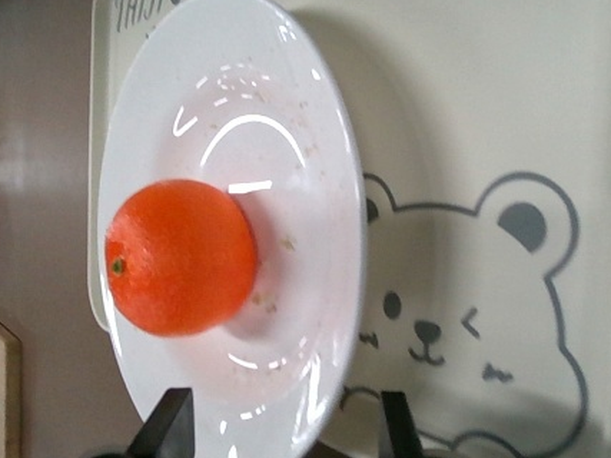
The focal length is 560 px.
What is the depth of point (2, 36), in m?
0.662
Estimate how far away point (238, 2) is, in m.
0.232
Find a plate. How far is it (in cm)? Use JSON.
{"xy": [229, 102], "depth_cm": 27.4}
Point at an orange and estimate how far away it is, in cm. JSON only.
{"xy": [179, 241], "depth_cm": 23.7}
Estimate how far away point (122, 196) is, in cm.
33.9
